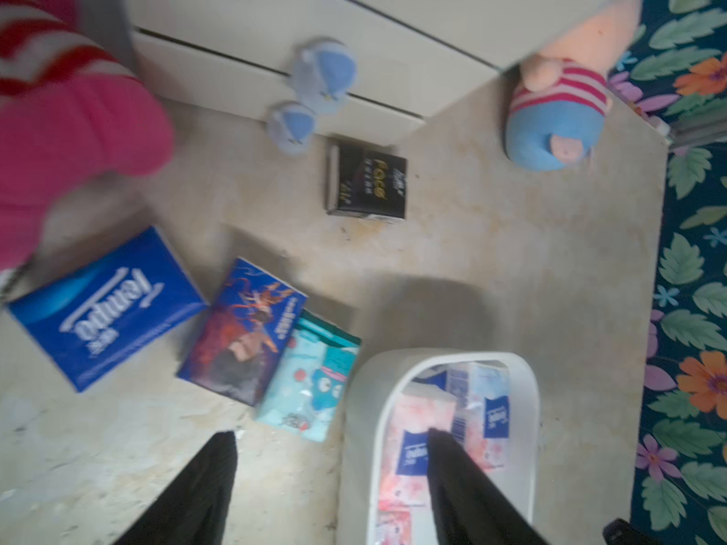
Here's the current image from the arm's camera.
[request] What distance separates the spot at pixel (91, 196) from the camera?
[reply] 6 inches.
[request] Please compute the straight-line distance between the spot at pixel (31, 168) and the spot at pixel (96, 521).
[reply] roughly 7 inches
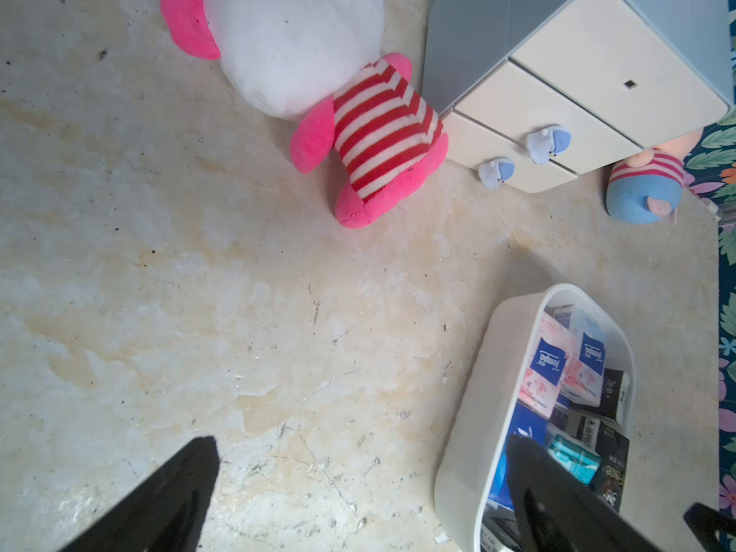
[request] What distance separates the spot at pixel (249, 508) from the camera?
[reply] 8 inches.
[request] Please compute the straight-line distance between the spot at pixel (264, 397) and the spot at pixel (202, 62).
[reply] roughly 9 inches
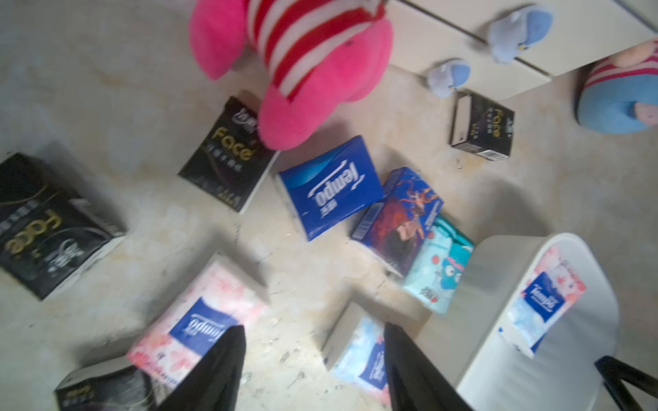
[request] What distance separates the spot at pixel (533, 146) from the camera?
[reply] 11 inches.
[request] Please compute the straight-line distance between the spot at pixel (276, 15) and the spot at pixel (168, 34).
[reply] roughly 4 inches
